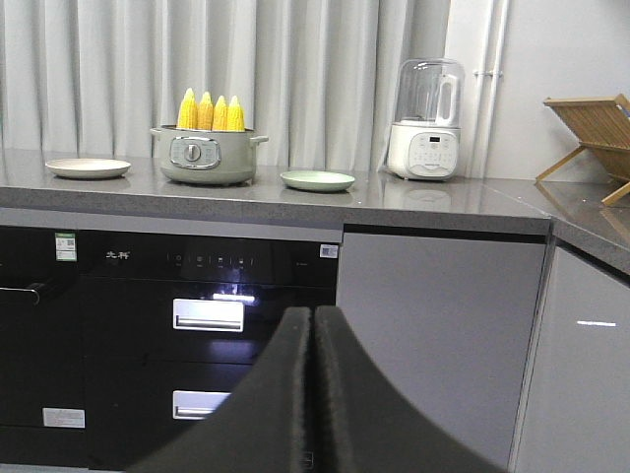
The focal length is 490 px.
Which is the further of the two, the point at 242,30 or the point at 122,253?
the point at 242,30

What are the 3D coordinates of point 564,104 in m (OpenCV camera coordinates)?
(0.742, -0.348, 1.487)

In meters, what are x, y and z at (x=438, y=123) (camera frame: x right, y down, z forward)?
(0.372, -0.296, 1.498)

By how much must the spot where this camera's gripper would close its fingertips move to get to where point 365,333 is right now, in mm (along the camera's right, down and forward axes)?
(119, 234, 1045)

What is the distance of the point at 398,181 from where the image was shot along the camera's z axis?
59.12 inches

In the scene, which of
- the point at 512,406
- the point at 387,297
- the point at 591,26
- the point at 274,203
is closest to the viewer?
the point at 274,203

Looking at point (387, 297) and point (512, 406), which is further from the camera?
point (512, 406)

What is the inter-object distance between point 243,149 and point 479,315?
2.245 ft

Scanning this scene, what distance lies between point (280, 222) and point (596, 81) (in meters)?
1.224

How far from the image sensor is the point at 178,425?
1.230 meters

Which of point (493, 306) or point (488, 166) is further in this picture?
point (488, 166)

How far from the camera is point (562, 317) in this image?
1.042m

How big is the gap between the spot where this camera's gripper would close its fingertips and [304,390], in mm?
36

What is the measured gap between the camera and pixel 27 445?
123.8cm

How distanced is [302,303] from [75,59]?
1.155m

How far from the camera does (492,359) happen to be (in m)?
1.182

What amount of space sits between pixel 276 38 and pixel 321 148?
0.382 metres

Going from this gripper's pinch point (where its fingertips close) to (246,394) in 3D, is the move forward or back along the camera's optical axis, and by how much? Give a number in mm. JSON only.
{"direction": "back", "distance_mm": 41}

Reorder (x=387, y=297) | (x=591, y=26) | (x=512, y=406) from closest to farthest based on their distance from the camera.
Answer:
(x=387, y=297), (x=512, y=406), (x=591, y=26)

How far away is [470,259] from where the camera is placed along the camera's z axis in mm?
1116

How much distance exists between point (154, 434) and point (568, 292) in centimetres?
101.8

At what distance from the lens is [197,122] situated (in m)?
1.303

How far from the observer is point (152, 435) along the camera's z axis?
123.7 cm

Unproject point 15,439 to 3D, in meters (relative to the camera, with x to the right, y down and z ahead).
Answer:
(-0.744, 0.542, 1.233)

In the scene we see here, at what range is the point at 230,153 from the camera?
3.875 ft

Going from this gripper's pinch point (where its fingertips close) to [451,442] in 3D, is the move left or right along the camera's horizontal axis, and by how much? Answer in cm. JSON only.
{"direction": "right", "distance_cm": 1.8}

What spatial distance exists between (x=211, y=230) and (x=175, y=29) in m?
0.843
